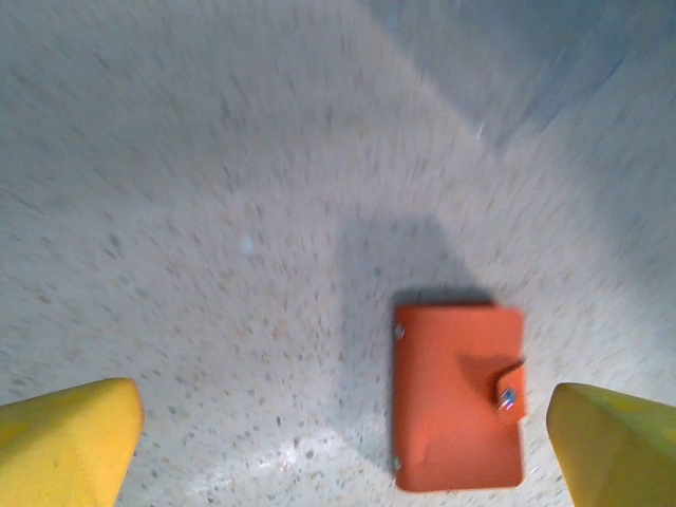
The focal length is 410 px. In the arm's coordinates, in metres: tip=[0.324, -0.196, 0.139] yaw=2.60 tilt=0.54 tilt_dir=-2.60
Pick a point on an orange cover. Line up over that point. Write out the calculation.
Orange cover: pixel (458, 359)
Spot straight below the gripper: (278, 317)
Error right in the image ≈ 0.098 m
Error up in the image ≈ -0.025 m
Image right, in the arm's axes = (cos(yaw), sin(yaw)) = (cos(2.60), sin(2.60)) = (-0.857, 0.516)
Image up, in the arm's axes = (-sin(yaw), cos(yaw)) = (-0.516, -0.857)
Move = error right × image right + error up × image up = 0.098 × (-0.857, 0.516) + (-0.025) × (-0.516, -0.857) = (-0.071, 0.072) m
New position = tip + move = (0.324, -0.196) + (-0.071, 0.072) = (0.253, -0.124) m
Length of the move = √((-0.071)² + 0.072²) = 0.101 m
Lined up to begin with (within 0.02 m)? 0.101 ≥ 0.02, so no
